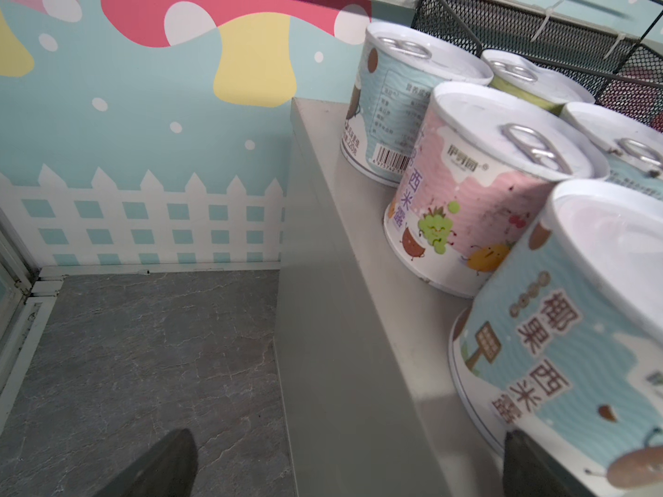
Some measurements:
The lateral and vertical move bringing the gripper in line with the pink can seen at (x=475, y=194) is 4.9 centimeters right and 5.9 centimeters up.
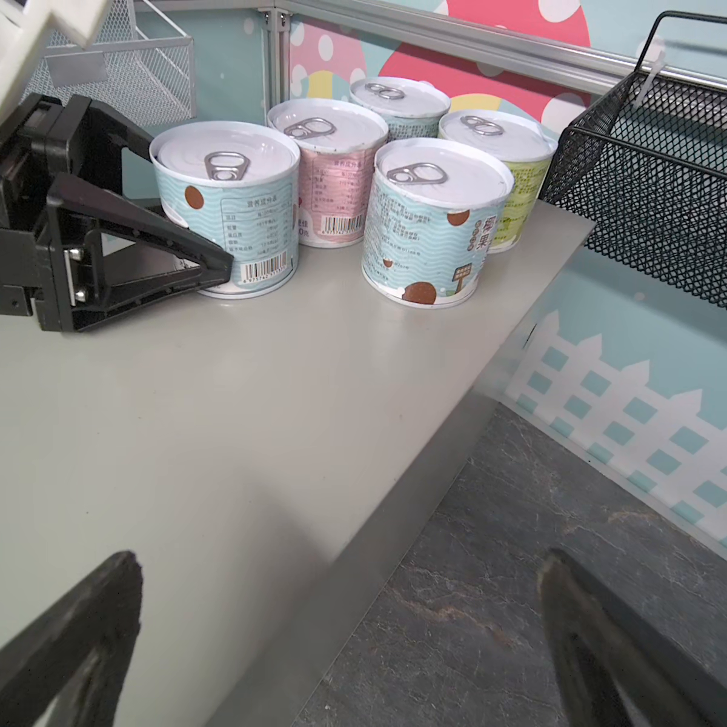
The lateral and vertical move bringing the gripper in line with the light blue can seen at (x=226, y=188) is 4.8 centimeters left and 6.4 centimeters up.
